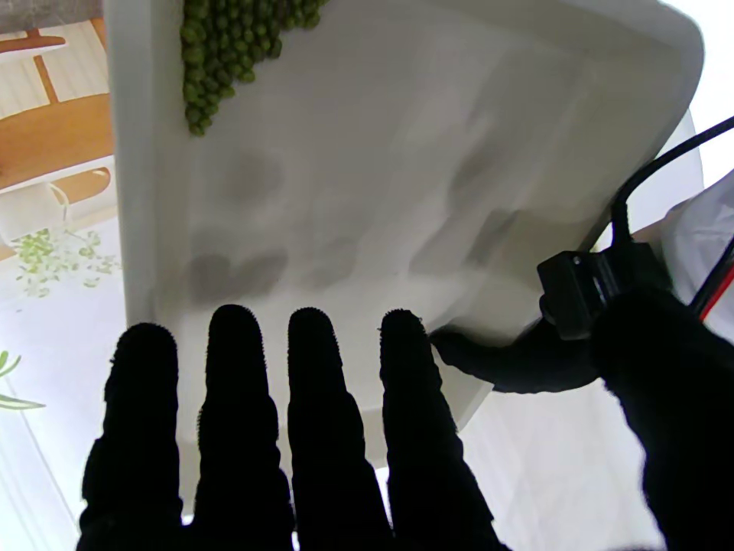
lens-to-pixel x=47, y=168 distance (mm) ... 307
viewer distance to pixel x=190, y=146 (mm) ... 132
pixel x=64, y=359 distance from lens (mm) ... 285
